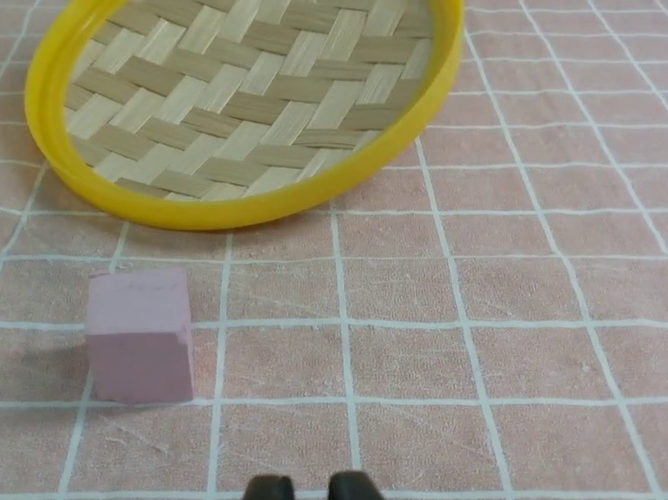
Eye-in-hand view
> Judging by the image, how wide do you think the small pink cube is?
about 3.5 cm
